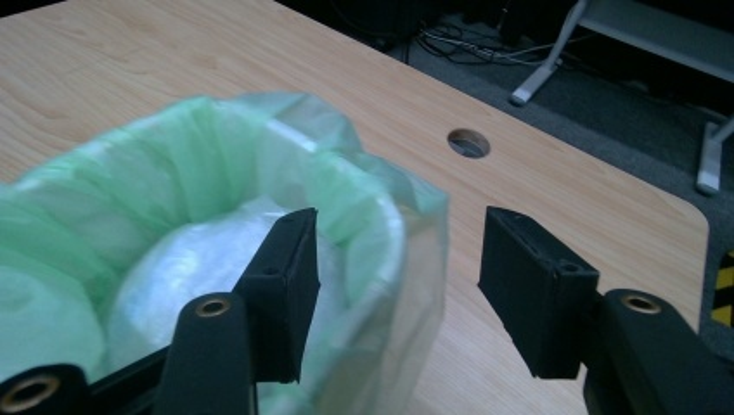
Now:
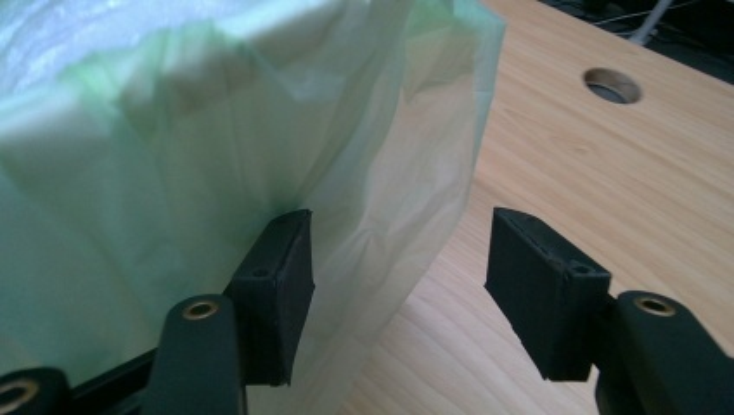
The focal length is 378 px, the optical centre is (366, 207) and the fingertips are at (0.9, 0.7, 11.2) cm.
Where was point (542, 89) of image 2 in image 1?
[415, 149]
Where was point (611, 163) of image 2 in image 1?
[460, 207]
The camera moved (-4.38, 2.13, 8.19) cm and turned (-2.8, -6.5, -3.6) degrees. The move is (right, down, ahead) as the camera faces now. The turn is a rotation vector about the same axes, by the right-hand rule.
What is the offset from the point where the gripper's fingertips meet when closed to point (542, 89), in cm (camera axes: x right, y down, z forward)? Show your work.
In image 1: (415, 149)
Lens distortion: small
Corrected for the turn = (415, 149) rotated by (2.8, 6.5, 3.6) degrees = (464, 133)
Parallax in x = 464 - 542 = -78 px
Pixels from centre = 464 - 366 = 98 px
Depth = (focal length * move right - pixels from centre * move ahead) / parallax = (378 * (-4.38) - 98 * 8.19) / (-78) = (-1655.64 - 802.62) / (-78) = -2458.26 / (-78) = 31.5 cm
Right of the camera = (x - centre x) * depth / focal length = (542 - 366) * 31.5 / 378 = 14.7 cm
Down from the camera = (y - centre y) * depth / focal length = (89 - 207) * 31.5 / 378 = -9.8 cm
Offset = (right, down, depth) - fingertips = (14.7, -9.8, 31.5) - (0.9, 0.7, 11.2) = (13.8, -10.5, 20.3) cm
Between the fingers? no
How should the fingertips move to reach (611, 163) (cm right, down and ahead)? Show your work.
In image 1: (460, 207)
Lens distortion: small
Corrected for the turn = (460, 207) rotated by (2.8, 6.5, 3.6) degrees = (508, 196)
Parallax in x = 508 - 611 = -103 px
Pixels from centre = 508 - 366 = 142 px
Depth = (focal length * move right - pixels from centre * move ahead) / parallax = (378 * (-4.38) - 142 * 8.19) / (-103) = (-1655.64 - 1162.98) / (-103) = -2818.62 / (-103) = 27.4 cm
Right of the camera ≈ 18.0 cm
Down from the camera ≈ -3.2 cm
Offset = (right, down, depth) - fingertips = (18.0, -3.2, 27.4) - (0.9, 0.7, 11.2) = (17.1, -3.9, 16.2) cm
Between the fingers? no
